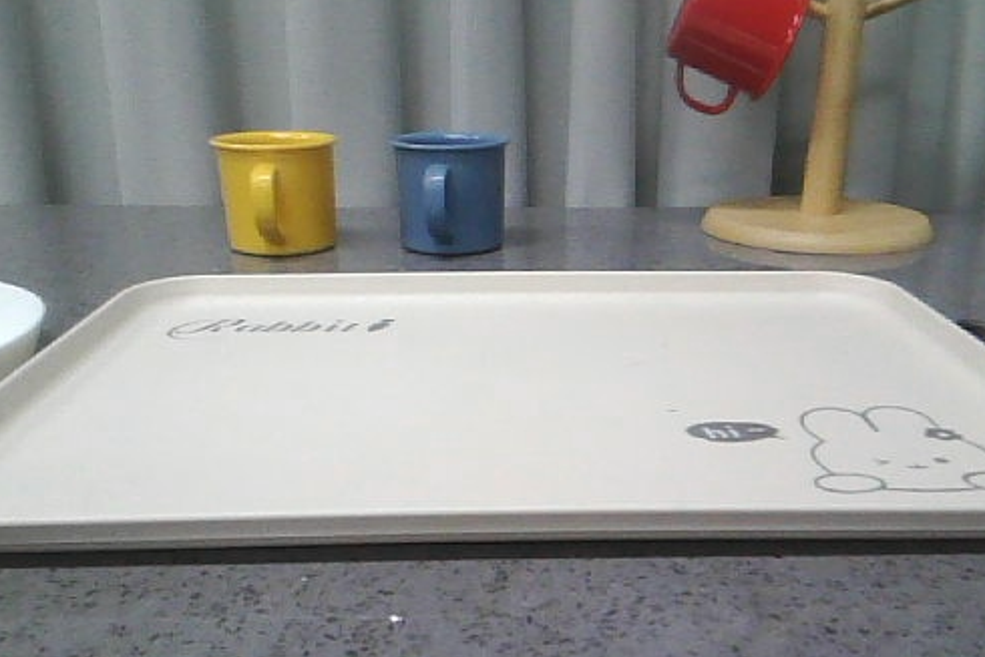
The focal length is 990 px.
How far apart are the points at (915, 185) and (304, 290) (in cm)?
55.9
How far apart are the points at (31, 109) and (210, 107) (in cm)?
14.3
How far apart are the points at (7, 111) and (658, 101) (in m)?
0.505
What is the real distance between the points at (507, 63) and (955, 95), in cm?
37.4
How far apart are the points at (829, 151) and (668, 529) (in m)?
0.476
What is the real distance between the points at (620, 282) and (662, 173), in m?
0.329
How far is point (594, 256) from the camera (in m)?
0.788
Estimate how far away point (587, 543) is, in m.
0.275
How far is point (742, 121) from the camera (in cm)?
75.2
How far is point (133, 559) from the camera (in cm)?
27.3
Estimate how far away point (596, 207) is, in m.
0.774
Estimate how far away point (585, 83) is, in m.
0.740
